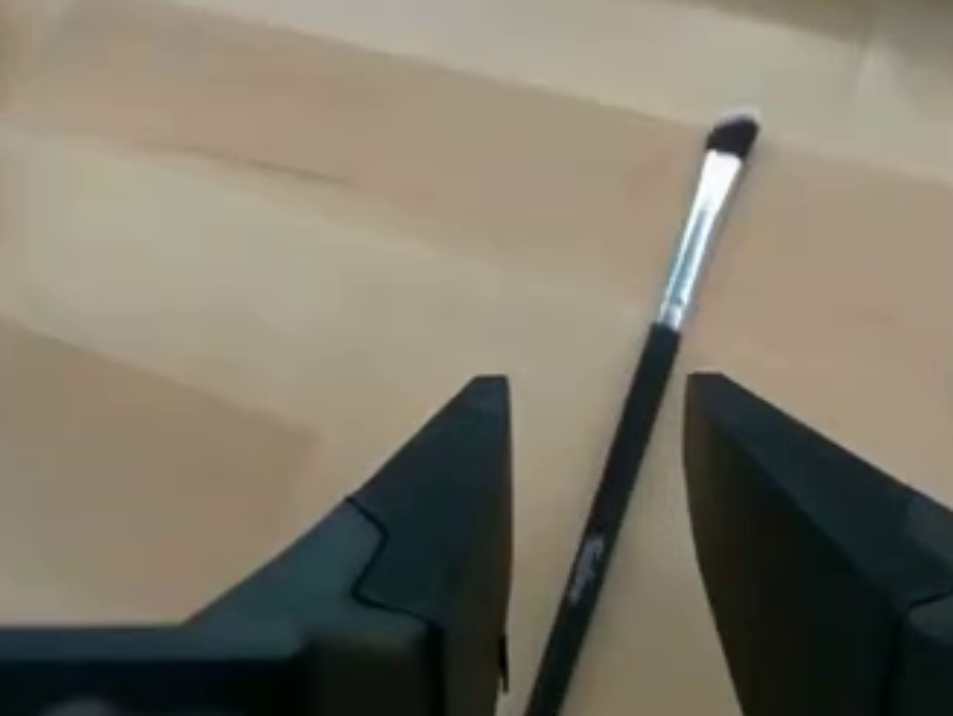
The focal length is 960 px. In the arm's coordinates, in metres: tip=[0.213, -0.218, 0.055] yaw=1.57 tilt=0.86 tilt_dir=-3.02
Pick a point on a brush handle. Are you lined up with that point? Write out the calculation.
Brush handle: at (638, 398)
Where the gripper would land if lowered vertically: (639, 546)
Error right in the picture: about 0.001 m
Error up in the picture: about 0.027 m
Picture right, in the arm's axes = (cos(yaw), sin(yaw)) = (cos(1.57), sin(1.57)) = (0.001, 1.000)
Picture up, in the arm's axes = (-sin(yaw), cos(yaw)) = (-1.000, 0.001)
Move = error right * picture right + error up * picture up = 0.001 * (0.001, 1.000) + 0.027 * (-1.000, 0.001) = (-0.027, 0.001) m
Goal = tip + move = (0.213, -0.218) + (-0.027, 0.001) = (0.186, -0.217) m
Distance to move = sqrt((-0.027)^2 + 0.001^2) = 0.027 m
Lined up (within 0.02 m)? 0.027 >= 0.02, so no
